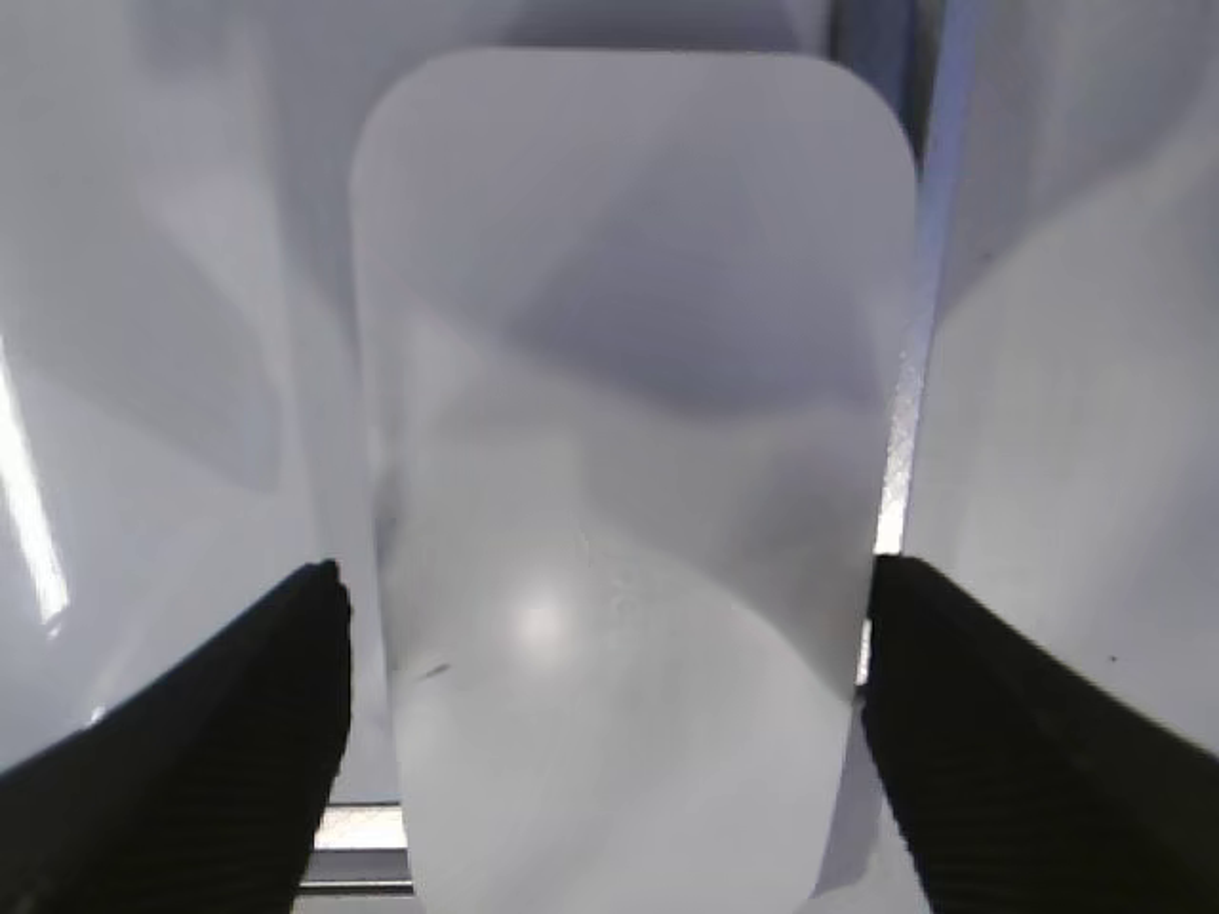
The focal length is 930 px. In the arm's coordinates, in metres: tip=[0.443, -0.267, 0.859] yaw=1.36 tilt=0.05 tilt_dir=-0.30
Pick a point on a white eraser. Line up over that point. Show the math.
White eraser: at (629, 381)
Spot straight below the gripper: (604, 618)
Gap right in the picture ~ 0.003 m
Gap up in the picture ~ 0.033 m
Picture right, in the arm's axes = (cos(yaw), sin(yaw)) = (cos(1.36), sin(1.36)) = (0.209, 0.978)
Picture up, in the arm's axes = (-sin(yaw), cos(yaw)) = (-0.978, 0.209)
Move = gap right * picture right + gap up * picture up = 0.003 * (0.209, 0.978) + 0.033 * (-0.978, 0.209) = (-0.032, 0.010) m
Target = tip + move = (0.443, -0.267) + (-0.032, 0.010) = (0.411, -0.257) m
Length of the move = sqrt((-0.032)**2 + 0.010**2) = 0.034 m
Already lined up (within 0.02 m)? 0.034 >= 0.02, so no
